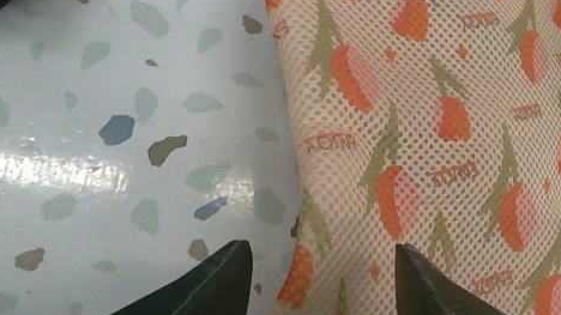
Camera view: the fabric at (418, 12) left or right of the gripper? Reply in plain English. Going by the photo, right.
How far is the fabric at (418, 12) from where the picture was taken? Reply in plain English. It's roughly 7.9 inches from the lens.
